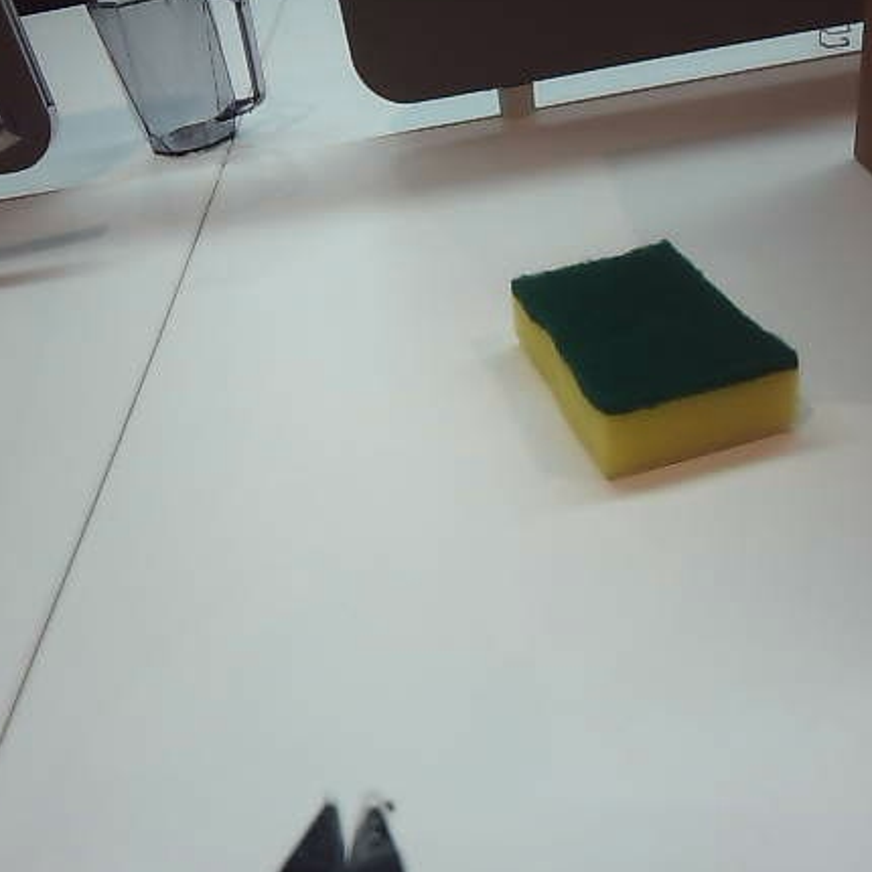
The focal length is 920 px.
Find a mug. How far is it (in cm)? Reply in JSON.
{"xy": [181, 63], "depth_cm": 61.9}
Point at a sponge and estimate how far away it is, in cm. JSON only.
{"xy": [660, 355], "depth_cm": 31.7}
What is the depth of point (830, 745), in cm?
22.3
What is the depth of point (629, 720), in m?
0.237
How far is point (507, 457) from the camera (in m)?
0.330
